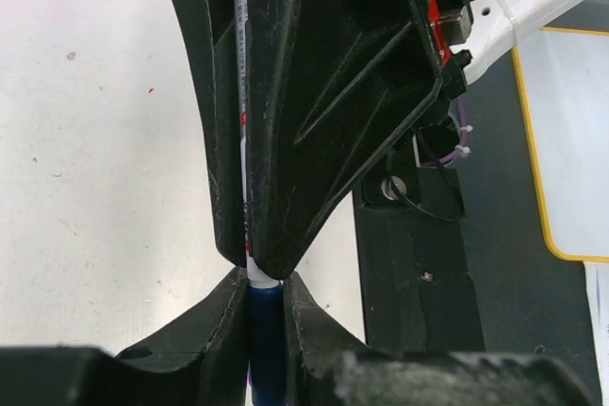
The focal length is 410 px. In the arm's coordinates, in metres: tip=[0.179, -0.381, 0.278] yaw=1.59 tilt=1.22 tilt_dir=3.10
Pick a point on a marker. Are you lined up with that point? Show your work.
Marker: pixel (265, 291)
Where the gripper would land if lowered vertically: (267, 277)
Gap right in the picture ≈ -0.004 m
Gap up in the picture ≈ -0.011 m
Picture right, in the arm's axes = (cos(yaw), sin(yaw)) = (cos(1.59), sin(1.59)) = (-0.019, 1.000)
Picture up, in the arm's axes = (-sin(yaw), cos(yaw)) = (-1.000, -0.019)
Move = gap right × picture right + gap up × picture up = -0.004 × (-0.019, 1.000) + (-0.011) × (-1.000, -0.019) = (0.011, -0.004) m
New position = tip + move = (0.179, -0.381) + (0.011, -0.004) = (0.190, -0.385) m
Length of the move = √(0.011² + (-0.004)²) = 0.012 m
Lined up (within 0.02 m)? 0.012 < 0.02, so yes
